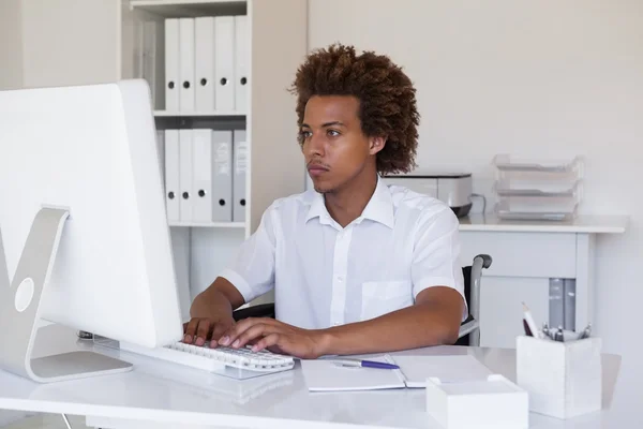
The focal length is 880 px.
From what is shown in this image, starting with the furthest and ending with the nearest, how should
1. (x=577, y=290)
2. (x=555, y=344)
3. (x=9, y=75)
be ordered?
(x=9, y=75)
(x=577, y=290)
(x=555, y=344)

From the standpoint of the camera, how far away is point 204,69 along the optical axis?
3.21 m

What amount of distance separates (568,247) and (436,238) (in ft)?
3.40

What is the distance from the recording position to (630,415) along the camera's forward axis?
4.21ft

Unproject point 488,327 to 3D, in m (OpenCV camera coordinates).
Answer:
(0.59, 0.40, 3.11)

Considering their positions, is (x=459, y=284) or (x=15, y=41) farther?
(x=15, y=41)

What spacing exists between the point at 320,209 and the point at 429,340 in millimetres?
585

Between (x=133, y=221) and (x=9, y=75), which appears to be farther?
(x=9, y=75)

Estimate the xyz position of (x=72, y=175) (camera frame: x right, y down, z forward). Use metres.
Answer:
(-0.38, -0.06, 1.34)

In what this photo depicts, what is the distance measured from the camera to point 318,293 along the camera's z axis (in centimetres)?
223

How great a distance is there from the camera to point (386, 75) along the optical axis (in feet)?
7.22

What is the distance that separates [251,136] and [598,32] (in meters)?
1.37

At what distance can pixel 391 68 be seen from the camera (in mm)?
2250

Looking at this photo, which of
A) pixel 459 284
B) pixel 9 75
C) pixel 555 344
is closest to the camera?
pixel 555 344

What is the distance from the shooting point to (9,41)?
12.3ft

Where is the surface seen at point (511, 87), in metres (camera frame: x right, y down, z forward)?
(0.73, -0.49, 3.40)

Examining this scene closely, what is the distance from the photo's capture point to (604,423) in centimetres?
123

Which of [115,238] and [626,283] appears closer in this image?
[115,238]

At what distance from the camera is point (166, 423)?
1431mm

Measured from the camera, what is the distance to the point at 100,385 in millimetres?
1410

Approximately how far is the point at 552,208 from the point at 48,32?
2.24 metres

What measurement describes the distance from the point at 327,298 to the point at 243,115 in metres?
1.20

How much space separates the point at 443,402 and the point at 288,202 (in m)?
1.18
